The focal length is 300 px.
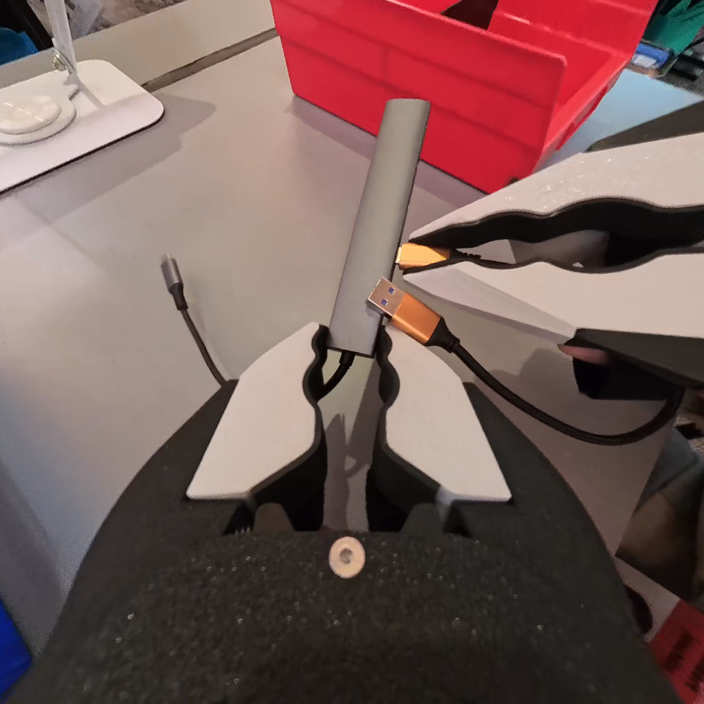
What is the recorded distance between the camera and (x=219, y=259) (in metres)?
0.243

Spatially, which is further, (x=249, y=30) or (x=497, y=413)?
(x=249, y=30)

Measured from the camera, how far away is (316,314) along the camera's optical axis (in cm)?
22.3

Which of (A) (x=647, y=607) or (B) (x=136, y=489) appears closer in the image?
(B) (x=136, y=489)

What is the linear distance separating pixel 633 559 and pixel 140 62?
72.5cm

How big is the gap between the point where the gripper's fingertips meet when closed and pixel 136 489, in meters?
0.100

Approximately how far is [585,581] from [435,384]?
0.053m

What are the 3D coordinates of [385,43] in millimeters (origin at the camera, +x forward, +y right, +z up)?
(234, 27, 244)

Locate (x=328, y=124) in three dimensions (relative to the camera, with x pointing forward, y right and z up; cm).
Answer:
(32.0, -2.5, 24.6)

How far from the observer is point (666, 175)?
0.091 m

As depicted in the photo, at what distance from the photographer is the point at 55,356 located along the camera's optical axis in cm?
20.5

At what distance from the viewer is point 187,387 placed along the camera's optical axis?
198 millimetres

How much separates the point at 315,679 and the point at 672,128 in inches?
6.44

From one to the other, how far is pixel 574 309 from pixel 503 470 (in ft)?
0.196

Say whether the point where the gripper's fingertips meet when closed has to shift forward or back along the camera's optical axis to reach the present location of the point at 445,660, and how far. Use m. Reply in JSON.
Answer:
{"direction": "back", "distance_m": 0.104}

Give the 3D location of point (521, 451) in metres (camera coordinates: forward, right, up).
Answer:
(0.071, 0.041, -0.024)

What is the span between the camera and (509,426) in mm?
78

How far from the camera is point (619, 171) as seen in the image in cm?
9.6

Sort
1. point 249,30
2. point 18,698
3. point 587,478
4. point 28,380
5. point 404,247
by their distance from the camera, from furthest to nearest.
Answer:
point 249,30 → point 28,380 → point 587,478 → point 404,247 → point 18,698

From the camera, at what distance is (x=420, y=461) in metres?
0.069

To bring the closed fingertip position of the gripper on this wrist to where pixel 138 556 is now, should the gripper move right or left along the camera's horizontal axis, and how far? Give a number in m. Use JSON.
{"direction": "left", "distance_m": 0.036}

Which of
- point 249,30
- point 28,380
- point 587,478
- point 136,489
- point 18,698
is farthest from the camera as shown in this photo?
point 249,30

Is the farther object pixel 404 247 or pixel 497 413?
pixel 404 247

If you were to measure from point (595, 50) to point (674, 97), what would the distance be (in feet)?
0.491

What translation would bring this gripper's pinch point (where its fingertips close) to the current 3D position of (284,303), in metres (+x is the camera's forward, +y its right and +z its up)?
(0.083, -0.050, 0.028)

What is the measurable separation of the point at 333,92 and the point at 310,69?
3.1 cm

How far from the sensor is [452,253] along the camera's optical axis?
125mm
